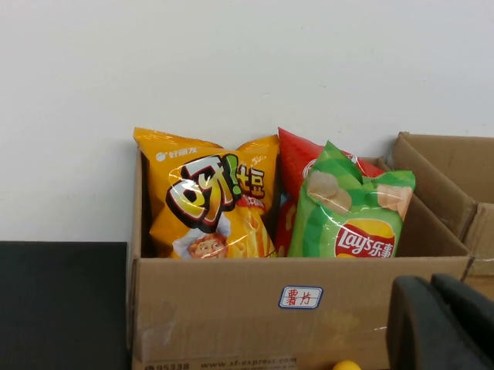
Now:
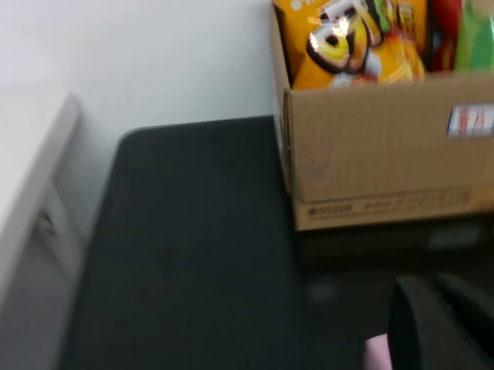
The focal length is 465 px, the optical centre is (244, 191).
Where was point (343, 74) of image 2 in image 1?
[197, 230]
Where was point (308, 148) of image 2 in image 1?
[151, 311]
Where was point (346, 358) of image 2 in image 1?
out of view
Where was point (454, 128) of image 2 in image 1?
[284, 304]
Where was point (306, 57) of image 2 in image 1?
[165, 206]
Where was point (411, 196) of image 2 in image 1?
[245, 358]
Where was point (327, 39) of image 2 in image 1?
[186, 194]
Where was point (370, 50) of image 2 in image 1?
[222, 211]
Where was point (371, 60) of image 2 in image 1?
[222, 221]
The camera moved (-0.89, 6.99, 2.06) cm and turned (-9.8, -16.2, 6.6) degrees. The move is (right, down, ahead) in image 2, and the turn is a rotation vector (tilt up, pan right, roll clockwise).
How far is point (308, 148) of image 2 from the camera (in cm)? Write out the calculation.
In image 1: (151, 311)
Lens distortion: small
Without the rotation = (151, 311) rotated by (9.8, 16.2, -6.6) degrees = (294, 230)
Parallax in y = 230 - 148 = 82 px
Pixels from centre = 230 - 191 = 39 px
Depth = (focal length * move down - pixels from centre * move ahead) / parallax = (465 * 6.99 - 39 * 2.06) / 82 = (3250.35 - 80.34) / 82 = 3170.01 / 82 = 38.7 cm
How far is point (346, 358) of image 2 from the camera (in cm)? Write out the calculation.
In image 1: out of view, so can't triangulate
Depth ≈ 35.3 cm
